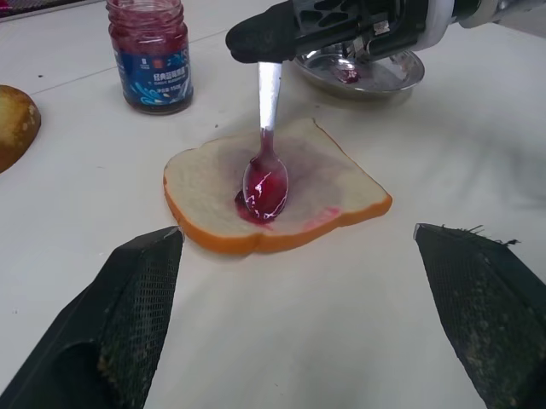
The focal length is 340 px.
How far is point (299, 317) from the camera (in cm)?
17.6
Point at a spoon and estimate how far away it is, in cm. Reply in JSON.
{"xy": [266, 175], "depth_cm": 19.9}
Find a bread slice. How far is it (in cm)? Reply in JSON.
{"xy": [333, 195], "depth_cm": 22.3}
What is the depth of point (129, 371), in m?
0.07
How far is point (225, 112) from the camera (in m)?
0.30
